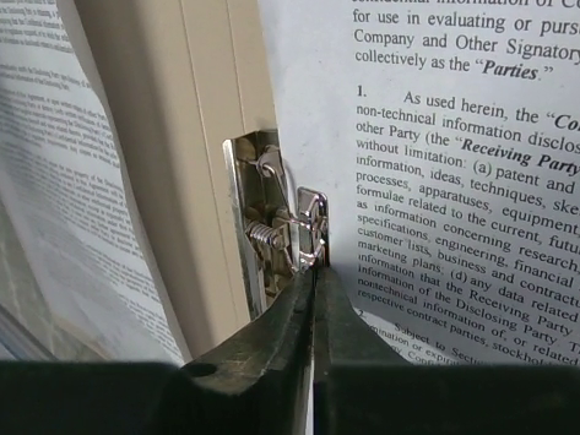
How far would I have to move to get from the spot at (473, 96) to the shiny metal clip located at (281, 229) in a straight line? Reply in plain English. I'd say 7.7 centimeters.
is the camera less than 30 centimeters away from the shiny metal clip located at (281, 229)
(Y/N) Y
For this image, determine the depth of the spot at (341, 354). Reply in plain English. It's about 8.0 centimeters away.
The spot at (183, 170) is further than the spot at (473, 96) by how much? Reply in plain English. Around 8.5 centimeters, I think.
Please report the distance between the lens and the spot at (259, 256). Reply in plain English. About 16.5 centimeters.
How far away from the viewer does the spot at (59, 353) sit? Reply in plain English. Roughly 45.5 centimeters.
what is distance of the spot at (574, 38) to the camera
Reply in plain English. It's about 8.1 centimeters away.
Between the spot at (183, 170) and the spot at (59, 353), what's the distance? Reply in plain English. Close to 35.0 centimeters.
